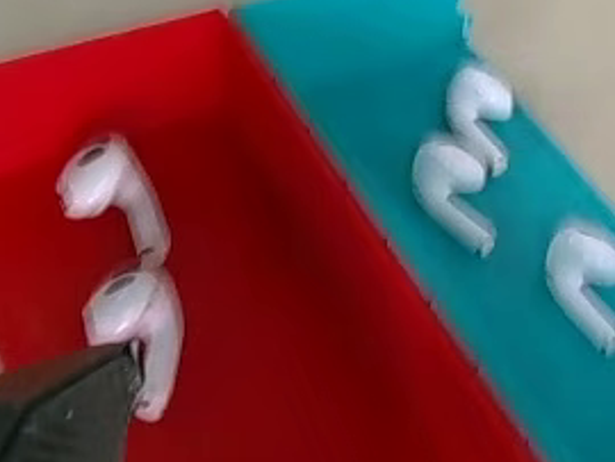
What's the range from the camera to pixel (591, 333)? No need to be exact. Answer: I'd say 23 centimetres.
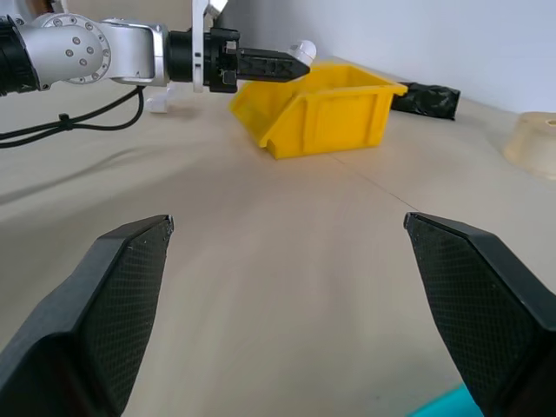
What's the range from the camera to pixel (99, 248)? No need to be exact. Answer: I'd say 7 centimetres.
